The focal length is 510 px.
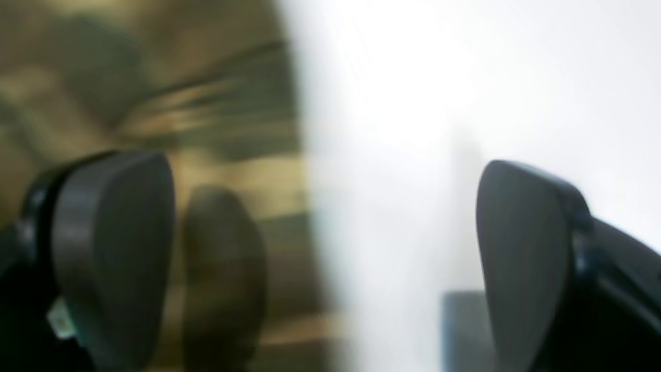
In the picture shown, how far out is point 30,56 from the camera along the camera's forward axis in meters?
0.152

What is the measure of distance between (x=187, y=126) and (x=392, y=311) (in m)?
0.076

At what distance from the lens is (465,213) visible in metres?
0.127

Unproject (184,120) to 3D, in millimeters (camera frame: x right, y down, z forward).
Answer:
(-41, -18, 144)

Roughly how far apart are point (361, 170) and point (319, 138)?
1.4 cm

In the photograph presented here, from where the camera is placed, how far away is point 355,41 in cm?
13.4

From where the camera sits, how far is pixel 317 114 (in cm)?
13.6

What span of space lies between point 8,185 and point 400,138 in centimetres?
11.6

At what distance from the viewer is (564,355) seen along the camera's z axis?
74mm

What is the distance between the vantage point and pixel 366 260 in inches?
5.21

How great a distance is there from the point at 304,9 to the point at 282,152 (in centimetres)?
3.7

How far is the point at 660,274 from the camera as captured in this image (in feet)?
0.218

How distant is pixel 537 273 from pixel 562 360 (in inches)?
0.53

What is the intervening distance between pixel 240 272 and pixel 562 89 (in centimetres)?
9.4

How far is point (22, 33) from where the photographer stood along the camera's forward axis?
0.153 m

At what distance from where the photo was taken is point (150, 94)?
14.6 centimetres

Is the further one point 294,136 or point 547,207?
point 294,136

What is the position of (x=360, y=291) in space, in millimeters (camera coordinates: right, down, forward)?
(8, 28, 133)

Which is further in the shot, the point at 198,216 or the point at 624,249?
the point at 198,216

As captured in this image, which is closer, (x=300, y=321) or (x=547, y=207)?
(x=547, y=207)

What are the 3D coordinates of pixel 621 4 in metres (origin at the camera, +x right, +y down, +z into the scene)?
(0.067, -0.041, 0.122)
